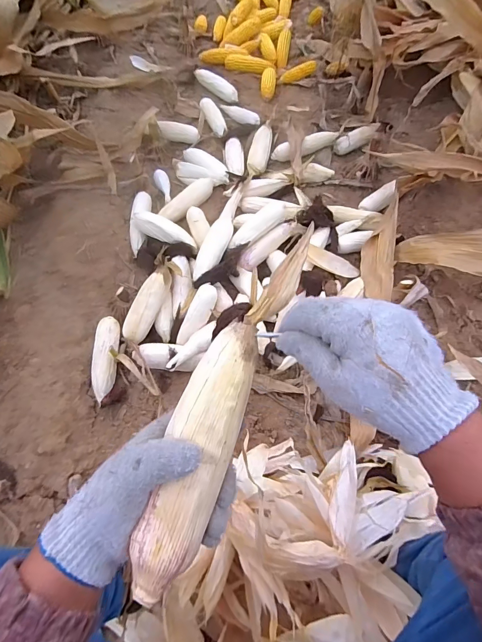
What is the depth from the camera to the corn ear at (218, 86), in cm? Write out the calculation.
Opposite edges: (194, 70), (238, 101)
True span parallel to the image plane ≈ 19.3 cm
Span in pixels = √((238 − 194)² + (101 − 70)²) = 54 px
Focal length ≈ 360 px
Distance from the camera = focal length × true span / span in pixels = 360 × 19.3 / 54 = 128.7 cm
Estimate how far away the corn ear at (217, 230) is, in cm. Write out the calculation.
Opposite edges: (241, 185), (193, 281)
True span parallel to the image plane ≈ 28.5 cm
Span in pixels = √((241 − 193)² + (281 − 185)²) = 107 px
Distance from the camera = focal length × true span / span in pixels = 360 × 28.5 / 107 = 95.9 cm
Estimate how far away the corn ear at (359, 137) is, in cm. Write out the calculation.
Opposite edges: (333, 150), (380, 126)
True span parallel to the image plane ≈ 17.2 cm
Span in pixels = √((380 − 333)² + (150 − 126)²) = 53 px
Distance from the camera = focal length × true span / span in pixels = 360 × 17.2 / 53 = 116.8 cm
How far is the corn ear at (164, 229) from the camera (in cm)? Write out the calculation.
Opposite edges: (133, 217), (195, 244)
True span parallel to the image plane ≈ 18.3 cm
Span in pixels = √((195 − 133)² + (244 − 217)²) = 68 px
Distance from the camera = focal length × true span / span in pixels = 360 × 18.3 / 68 = 96.9 cm
